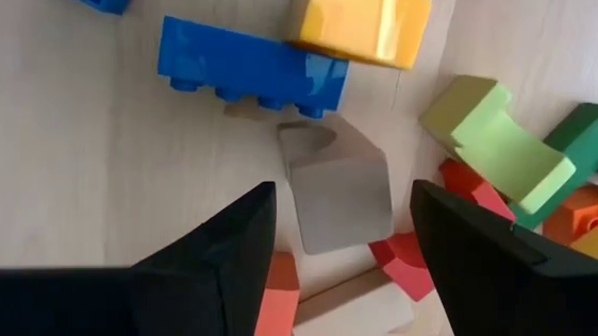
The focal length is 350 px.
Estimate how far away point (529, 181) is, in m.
0.156
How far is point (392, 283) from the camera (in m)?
0.175
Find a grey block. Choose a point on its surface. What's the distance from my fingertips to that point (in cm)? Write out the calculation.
Where the fingertips would meet: at (345, 204), depth ≈ 10.9 cm
Grey block: at (336, 197), depth ≈ 10.6 cm
Forward = object depth − fingertip depth = 10.6 − 10.9 = -0.3 cm
Right of the fingertips ≈ -0.3 cm
Down from the fingertips ≈ -0.3 cm
Distance = √(forward² + right² + down²) = √((-0.3)² + (-0.3)² + (-0.3)²) = 0.5 cm
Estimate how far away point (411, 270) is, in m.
0.156
